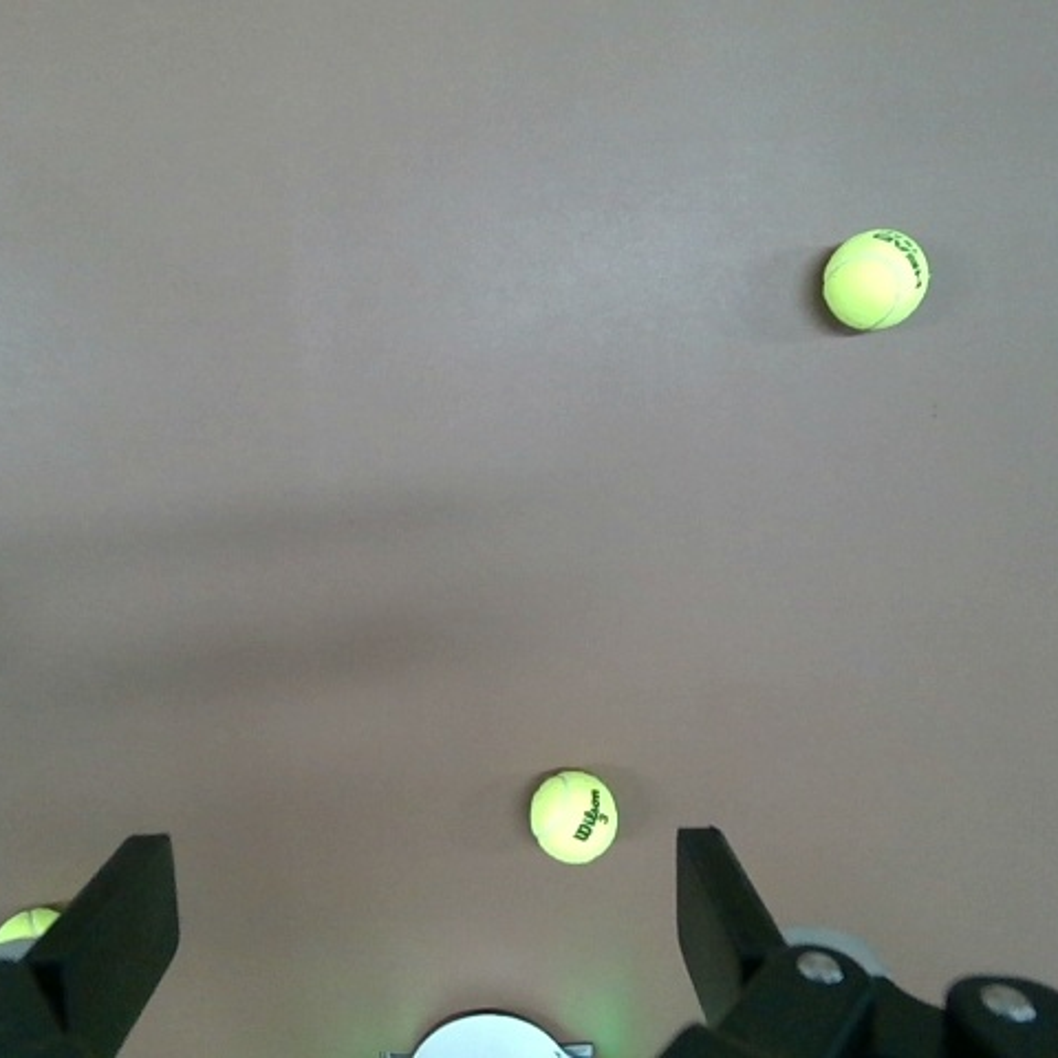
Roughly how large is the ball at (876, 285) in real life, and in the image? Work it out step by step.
True size ≈ 6.5 cm
Edges: (876, 230), (876, 329)
Size in the image = 329 − 230 = 99 px
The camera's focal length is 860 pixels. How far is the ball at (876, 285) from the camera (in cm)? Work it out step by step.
Distance from the camera = focal length × true size ÷ size in the image = 860 × 6.5 ÷ 99 = 56.5 cm
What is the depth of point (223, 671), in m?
0.686
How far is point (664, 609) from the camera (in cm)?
66.9
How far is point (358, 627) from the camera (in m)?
0.676
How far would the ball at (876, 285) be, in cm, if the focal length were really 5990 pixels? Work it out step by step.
Distance from the camera = focal length × true size ÷ size in the image = 5990 × 6.5 ÷ 99 = 393.3 cm
